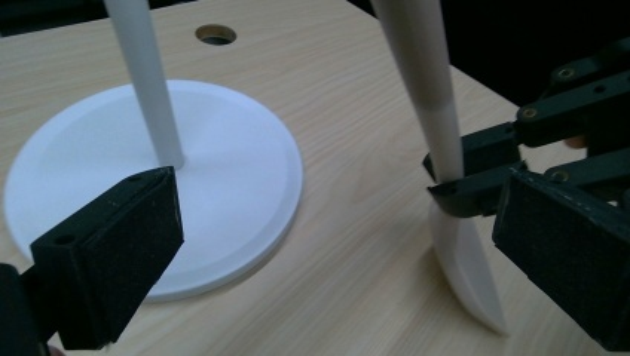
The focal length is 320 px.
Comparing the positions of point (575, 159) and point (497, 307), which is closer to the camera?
point (497, 307)

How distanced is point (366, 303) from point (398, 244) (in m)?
0.059

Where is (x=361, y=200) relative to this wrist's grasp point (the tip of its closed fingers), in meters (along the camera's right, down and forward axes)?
(0.031, 0.014, 0.167)

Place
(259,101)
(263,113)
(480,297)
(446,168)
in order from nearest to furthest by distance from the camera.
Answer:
1. (446,168)
2. (480,297)
3. (263,113)
4. (259,101)

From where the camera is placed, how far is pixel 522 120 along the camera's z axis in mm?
145

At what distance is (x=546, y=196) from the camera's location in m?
0.075

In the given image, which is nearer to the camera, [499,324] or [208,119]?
[499,324]

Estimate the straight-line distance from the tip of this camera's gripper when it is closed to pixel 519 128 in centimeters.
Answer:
9.5

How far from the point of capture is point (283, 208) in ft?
0.802

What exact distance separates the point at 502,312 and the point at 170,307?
0.236 meters

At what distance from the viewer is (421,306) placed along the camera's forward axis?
0.230 meters

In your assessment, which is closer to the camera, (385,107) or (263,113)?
(263,113)

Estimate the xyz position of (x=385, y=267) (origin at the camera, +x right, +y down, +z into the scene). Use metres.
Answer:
(0.055, 0.069, 0.244)

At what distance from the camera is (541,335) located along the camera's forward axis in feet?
0.765

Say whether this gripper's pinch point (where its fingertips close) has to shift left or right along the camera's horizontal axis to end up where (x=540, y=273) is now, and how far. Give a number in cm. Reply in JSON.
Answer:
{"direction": "right", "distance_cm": 4.5}

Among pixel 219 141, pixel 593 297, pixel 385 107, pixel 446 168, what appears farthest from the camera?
pixel 385 107

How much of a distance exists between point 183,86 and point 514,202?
0.986ft

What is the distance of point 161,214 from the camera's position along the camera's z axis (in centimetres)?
8.2

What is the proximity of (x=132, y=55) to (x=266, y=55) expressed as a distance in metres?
0.238

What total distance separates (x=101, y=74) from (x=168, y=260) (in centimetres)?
31.0

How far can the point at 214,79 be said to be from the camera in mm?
343

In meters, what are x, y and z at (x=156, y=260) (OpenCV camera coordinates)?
(-0.039, 0.021, 0.081)

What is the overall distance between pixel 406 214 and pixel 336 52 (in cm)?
25.2

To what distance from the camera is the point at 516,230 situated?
0.278 feet

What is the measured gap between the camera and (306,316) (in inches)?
8.29

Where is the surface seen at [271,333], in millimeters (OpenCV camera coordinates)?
(-26, 97, 200)

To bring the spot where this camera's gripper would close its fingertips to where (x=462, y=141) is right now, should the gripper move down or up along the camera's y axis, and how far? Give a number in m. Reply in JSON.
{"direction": "up", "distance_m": 0.024}
